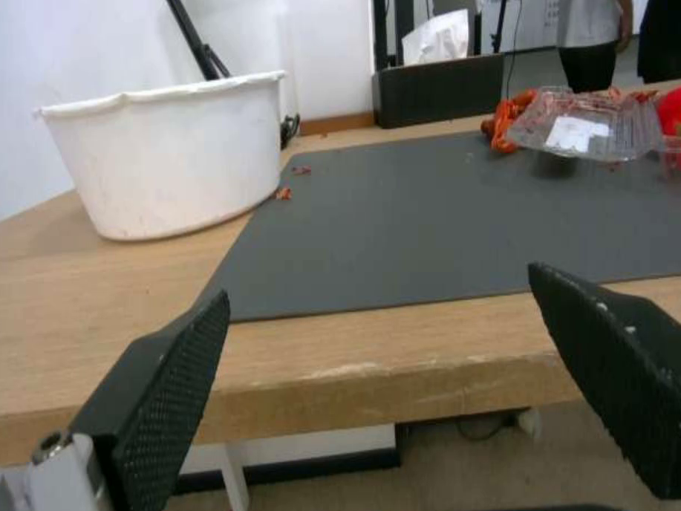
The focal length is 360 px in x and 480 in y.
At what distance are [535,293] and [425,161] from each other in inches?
12.97

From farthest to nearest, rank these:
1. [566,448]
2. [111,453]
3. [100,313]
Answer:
[566,448] → [100,313] → [111,453]

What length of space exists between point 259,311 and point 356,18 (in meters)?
0.610

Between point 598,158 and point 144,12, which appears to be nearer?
point 598,158

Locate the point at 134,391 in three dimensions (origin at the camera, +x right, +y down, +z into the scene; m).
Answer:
(-0.044, 0.022, 0.076)

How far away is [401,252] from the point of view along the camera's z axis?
24.0cm

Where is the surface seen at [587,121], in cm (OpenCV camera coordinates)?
(26.8, -10.9, 38.2)

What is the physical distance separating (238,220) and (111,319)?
142 millimetres

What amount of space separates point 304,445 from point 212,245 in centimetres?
85.2

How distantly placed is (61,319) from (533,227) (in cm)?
32.2

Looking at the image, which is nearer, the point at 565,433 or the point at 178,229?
the point at 178,229

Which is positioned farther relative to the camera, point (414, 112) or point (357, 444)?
point (357, 444)

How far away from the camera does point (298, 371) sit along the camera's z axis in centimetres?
16.1

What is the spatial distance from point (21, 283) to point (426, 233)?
328 mm

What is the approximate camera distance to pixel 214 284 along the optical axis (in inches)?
9.50

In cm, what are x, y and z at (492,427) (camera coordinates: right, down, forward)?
(46.6, 39.4, 108.4)

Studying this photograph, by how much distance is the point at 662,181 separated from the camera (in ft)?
0.907

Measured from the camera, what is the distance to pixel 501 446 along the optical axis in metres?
1.029

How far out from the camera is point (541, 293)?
0.360 ft

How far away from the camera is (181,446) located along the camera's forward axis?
0.289 ft

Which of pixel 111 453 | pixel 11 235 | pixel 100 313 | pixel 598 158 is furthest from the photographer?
pixel 11 235

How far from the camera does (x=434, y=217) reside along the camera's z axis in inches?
11.16

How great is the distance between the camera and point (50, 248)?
359mm
